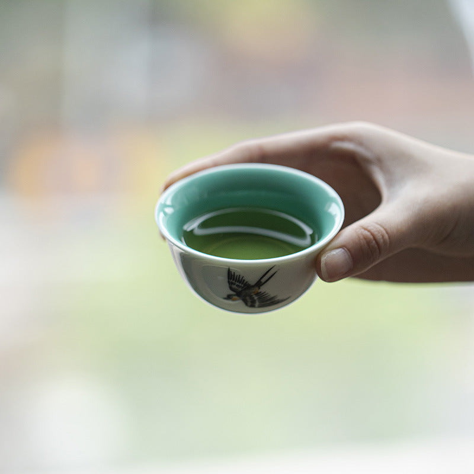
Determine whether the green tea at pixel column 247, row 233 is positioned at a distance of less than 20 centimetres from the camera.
No.
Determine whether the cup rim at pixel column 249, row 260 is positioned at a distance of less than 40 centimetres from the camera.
Yes.
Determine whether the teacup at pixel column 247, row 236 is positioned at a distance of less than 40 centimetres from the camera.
Yes.
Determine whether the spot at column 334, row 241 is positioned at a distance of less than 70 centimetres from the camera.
Yes.
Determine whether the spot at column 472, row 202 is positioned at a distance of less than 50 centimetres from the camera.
Yes.
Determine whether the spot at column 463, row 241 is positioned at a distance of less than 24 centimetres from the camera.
No.
